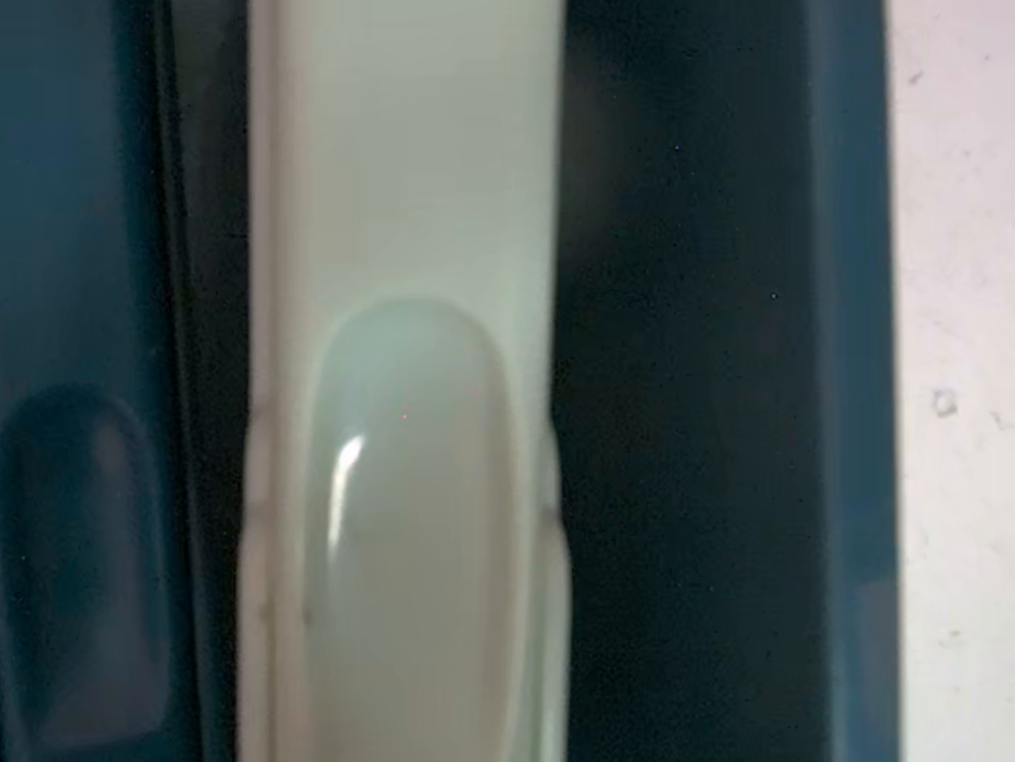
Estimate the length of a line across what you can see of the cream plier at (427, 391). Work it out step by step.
Physical size ≈ 2.2 cm
Opposite edges: (253, 389), (551, 393)
Size in the image = √((551 − 253)² + (393 − 389)²) = 298 px
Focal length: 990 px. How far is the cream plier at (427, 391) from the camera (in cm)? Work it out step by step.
Distance = focal length × physical size ÷ size in the image = 990 × 2.2 ÷ 298 = 7.3 cm
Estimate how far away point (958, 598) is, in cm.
16.1
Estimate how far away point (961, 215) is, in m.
0.157
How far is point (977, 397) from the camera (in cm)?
15.9
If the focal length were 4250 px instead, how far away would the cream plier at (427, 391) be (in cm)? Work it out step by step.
Distance = focal length × physical size ÷ size in the image = 4250 × 2.2 ÷ 298 = 31.4 cm
